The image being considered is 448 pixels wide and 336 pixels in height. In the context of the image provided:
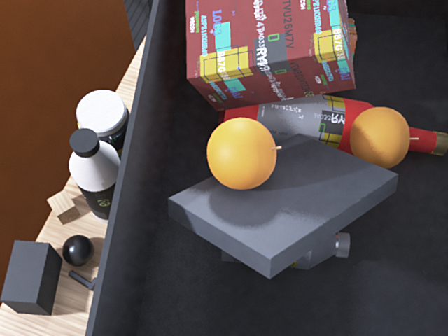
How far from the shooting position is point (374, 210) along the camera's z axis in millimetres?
803

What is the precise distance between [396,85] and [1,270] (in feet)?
3.278

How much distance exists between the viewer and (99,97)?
2.539 feet

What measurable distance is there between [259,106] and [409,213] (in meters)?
0.243

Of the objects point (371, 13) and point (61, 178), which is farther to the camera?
point (61, 178)

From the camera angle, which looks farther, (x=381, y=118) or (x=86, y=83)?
(x=86, y=83)

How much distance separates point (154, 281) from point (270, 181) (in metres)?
0.211

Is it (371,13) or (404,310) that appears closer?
(404,310)

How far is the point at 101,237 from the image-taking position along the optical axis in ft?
2.606

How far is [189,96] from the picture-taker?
0.884 metres

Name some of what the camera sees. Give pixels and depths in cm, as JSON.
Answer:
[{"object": "bottle", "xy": [94, 171], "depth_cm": 67.9}, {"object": "block", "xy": [32, 278], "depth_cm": 70.5}]

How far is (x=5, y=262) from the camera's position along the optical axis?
4.704 feet

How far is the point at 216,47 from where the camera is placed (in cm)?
66.4

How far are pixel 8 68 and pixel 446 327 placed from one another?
901mm

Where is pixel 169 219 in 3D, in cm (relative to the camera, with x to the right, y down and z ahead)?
(-7.1, 6.7, 80.1)

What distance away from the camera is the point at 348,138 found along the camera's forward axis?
0.776 m

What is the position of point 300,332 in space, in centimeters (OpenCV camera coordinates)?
(9.2, 19.7, 73.5)

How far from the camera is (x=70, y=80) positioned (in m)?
1.453
